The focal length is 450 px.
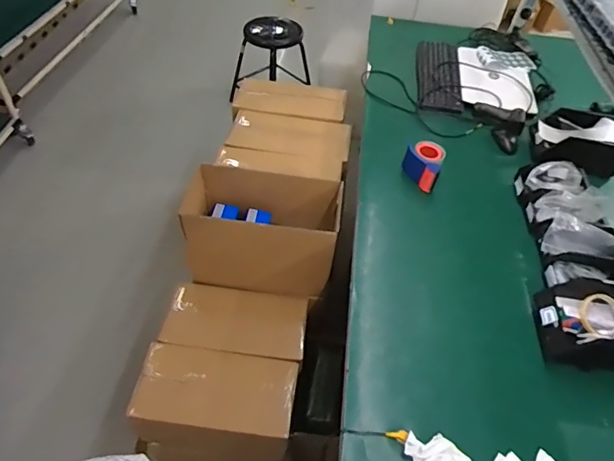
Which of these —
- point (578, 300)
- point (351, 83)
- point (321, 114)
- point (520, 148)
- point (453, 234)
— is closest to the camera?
point (578, 300)

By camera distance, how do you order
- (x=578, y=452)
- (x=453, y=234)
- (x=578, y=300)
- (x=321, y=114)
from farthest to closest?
(x=321, y=114) > (x=453, y=234) > (x=578, y=300) > (x=578, y=452)

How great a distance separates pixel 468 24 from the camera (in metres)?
2.20

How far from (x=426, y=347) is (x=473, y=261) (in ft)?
1.05

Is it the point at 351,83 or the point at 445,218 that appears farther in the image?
the point at 351,83

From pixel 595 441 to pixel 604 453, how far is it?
0.02 m

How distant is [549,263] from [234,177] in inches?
34.93

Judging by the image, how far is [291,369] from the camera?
4.281 ft

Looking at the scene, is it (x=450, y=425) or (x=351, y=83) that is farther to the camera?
(x=351, y=83)

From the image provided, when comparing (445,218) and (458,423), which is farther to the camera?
(445,218)

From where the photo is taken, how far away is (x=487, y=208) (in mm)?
1302

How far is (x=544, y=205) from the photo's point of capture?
1221 millimetres

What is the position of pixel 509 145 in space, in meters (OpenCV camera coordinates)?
(0.655, -0.274, 1.471)

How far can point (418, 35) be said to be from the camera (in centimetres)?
198.3

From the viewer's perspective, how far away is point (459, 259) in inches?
46.65

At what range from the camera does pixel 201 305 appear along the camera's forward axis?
143.6cm

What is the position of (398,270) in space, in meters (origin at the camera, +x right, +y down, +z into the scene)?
(0.222, 0.097, 1.100)

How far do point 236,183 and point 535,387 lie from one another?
951mm

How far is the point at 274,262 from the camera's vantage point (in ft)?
4.42

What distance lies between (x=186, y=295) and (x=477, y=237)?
0.91 meters

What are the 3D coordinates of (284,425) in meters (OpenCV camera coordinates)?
(-0.060, 0.521, 1.213)

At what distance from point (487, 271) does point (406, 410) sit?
467 millimetres

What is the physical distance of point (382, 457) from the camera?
2.657ft
